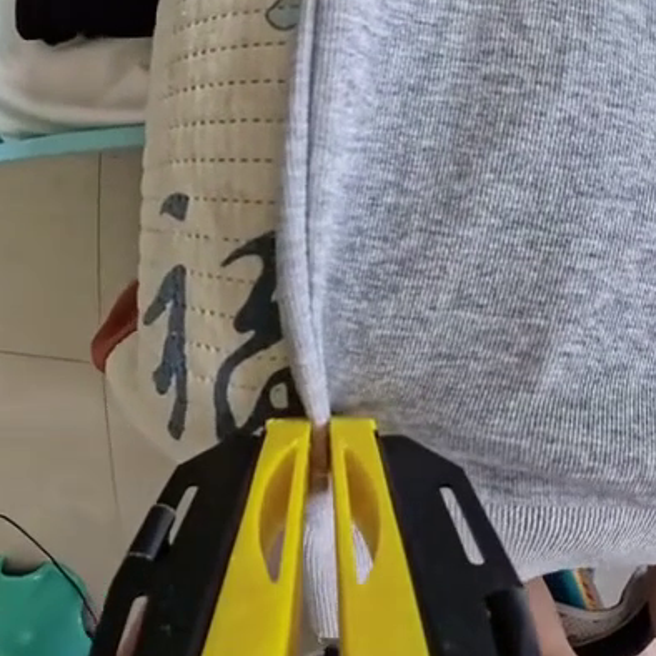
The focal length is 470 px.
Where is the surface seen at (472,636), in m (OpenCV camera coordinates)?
(0.024, 0.048, 0.061)

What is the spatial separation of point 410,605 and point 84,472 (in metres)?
0.993

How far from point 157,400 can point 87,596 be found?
112.4cm

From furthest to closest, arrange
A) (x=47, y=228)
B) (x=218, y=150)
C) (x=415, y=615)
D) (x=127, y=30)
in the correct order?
(x=47, y=228) → (x=127, y=30) → (x=218, y=150) → (x=415, y=615)

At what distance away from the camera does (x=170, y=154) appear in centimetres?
17.3

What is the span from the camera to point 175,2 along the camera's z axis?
0.167 m

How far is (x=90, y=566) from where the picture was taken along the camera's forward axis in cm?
93.7

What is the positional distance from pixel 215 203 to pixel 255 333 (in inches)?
1.93

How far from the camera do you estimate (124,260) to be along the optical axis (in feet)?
2.497

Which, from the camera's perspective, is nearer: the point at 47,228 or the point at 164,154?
the point at 164,154

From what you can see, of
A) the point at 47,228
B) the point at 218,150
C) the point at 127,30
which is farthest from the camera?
the point at 47,228

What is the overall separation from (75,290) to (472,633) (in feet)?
2.853

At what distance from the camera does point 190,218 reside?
0.170 m

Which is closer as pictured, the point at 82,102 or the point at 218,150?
the point at 218,150

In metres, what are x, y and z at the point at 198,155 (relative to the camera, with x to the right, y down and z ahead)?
(-0.046, -0.064, 0.165)

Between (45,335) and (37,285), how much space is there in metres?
0.097

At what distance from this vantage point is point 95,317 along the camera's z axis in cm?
78.3

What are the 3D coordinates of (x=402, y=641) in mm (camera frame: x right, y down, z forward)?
(12, 48, 61)

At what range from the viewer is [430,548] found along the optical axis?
0.079 metres

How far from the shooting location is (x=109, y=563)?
92.8 centimetres

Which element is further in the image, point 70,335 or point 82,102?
point 70,335

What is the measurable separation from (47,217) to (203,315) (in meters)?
0.758

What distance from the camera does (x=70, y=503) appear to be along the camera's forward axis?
2.933 feet
